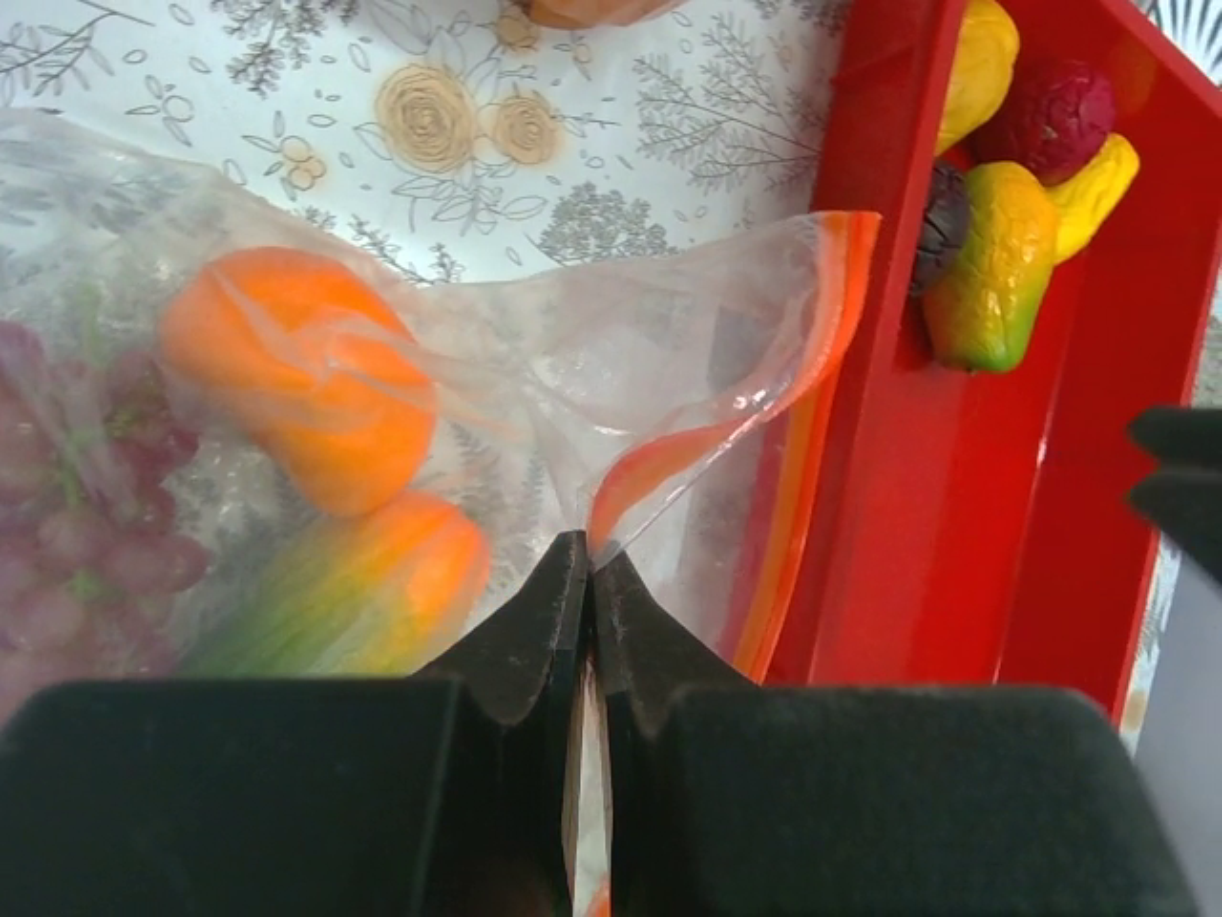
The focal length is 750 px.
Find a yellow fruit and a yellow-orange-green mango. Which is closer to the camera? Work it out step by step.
Yellow fruit: pixel (1083, 199), depth: about 42.7 cm
Yellow-orange-green mango: pixel (982, 306), depth: about 38.4 cm
Comparison: 38.4 < 42.7
Closer: yellow-orange-green mango
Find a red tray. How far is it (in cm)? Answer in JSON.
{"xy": [978, 553], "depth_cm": 49.0}
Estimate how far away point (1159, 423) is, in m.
0.235
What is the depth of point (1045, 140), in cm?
39.2
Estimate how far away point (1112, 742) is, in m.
0.032
